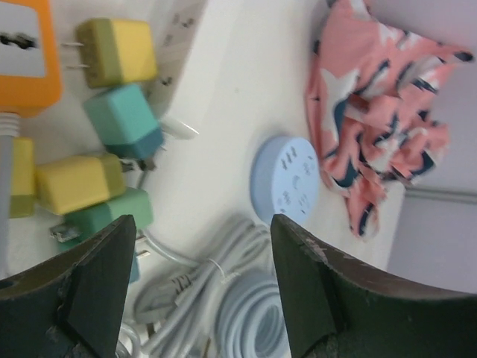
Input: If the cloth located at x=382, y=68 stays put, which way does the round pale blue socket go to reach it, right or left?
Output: right
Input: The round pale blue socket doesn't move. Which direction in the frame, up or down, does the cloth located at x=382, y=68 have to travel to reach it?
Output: down
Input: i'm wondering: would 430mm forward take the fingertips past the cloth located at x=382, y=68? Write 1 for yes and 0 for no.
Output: 1
